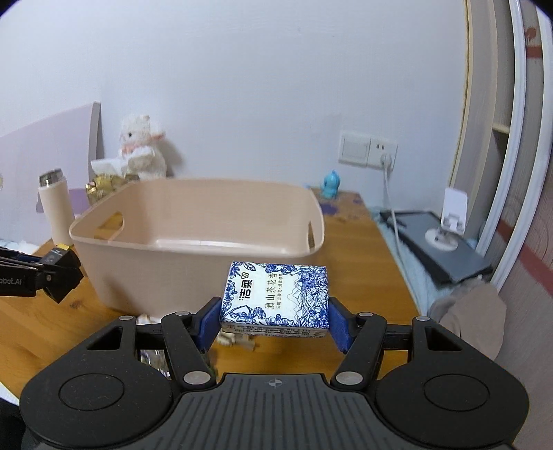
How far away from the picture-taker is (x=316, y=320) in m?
0.123

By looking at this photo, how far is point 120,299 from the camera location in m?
0.262

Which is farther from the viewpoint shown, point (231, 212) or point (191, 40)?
point (191, 40)

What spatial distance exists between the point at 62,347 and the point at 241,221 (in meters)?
0.329

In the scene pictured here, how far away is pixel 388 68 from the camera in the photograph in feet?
1.758

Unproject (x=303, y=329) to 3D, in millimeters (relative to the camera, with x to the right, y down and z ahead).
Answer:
(15, 42, 122)

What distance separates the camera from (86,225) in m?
0.269

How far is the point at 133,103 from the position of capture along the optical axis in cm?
63.2

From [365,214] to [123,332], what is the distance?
0.603 meters

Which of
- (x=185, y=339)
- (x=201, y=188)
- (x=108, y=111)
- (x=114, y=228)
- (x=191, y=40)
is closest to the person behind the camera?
(x=185, y=339)

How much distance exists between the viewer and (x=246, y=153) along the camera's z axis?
0.707 metres

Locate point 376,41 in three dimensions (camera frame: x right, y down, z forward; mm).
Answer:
(283, -548, 498)

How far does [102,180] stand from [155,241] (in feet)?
1.062

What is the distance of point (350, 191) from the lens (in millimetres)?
733

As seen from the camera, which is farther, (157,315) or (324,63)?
(324,63)

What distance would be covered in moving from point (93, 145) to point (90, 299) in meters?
0.628

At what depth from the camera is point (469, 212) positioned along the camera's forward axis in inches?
27.27

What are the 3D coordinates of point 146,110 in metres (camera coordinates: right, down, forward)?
(-0.388, -0.406, 0.646)

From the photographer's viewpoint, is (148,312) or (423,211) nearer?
(148,312)

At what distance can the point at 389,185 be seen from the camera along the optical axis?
0.716 meters

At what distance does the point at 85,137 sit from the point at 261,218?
70.1 centimetres

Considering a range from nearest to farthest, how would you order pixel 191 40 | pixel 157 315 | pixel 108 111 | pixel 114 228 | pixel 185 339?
pixel 185 339 → pixel 157 315 → pixel 114 228 → pixel 191 40 → pixel 108 111

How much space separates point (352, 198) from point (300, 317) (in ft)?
2.043
